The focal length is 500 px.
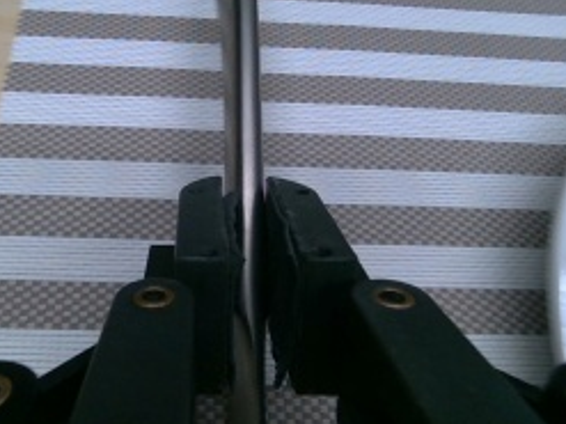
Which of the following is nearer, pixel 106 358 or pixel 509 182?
pixel 106 358

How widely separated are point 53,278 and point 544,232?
0.417 feet

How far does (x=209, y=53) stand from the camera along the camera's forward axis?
0.152 m

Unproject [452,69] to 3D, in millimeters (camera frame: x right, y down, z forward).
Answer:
(53, -46, 168)

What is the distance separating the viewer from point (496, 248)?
0.139 metres

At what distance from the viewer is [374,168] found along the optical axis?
143 millimetres

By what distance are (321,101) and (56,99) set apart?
78mm

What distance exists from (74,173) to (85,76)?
34 mm

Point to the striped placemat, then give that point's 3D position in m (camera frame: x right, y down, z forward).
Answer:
(406, 95), at (0.037, -0.036, 0.159)

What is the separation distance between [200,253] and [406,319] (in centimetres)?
3.1

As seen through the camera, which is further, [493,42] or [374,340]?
[493,42]

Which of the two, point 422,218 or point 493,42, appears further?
point 493,42

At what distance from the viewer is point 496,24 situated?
7.18 inches

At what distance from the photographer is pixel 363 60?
0.162 m

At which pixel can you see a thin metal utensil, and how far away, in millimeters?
(239, 60), 109 millimeters

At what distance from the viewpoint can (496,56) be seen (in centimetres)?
17.4

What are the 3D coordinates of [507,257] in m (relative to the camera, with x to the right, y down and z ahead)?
(0.057, 0.012, 0.138)

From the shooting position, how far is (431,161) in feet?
0.486

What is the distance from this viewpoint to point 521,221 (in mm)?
145
